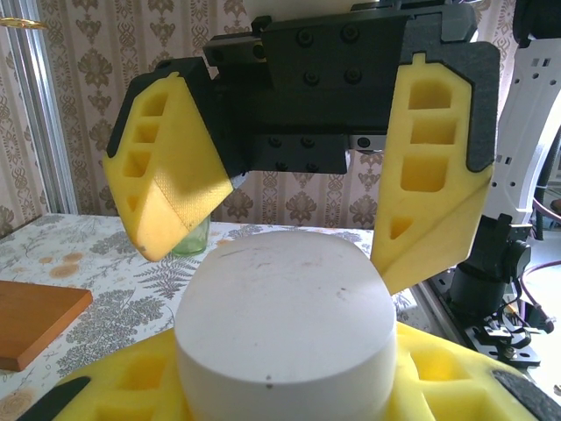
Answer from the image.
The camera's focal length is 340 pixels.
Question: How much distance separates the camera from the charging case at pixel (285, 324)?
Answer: It's about 5.4 cm away.

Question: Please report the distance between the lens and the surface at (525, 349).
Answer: That's 39.7 cm.

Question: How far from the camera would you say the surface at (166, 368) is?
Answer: It's roughly 6.5 cm from the lens.

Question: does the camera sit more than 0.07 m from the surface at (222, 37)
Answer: yes

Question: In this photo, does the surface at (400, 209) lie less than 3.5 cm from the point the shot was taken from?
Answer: no

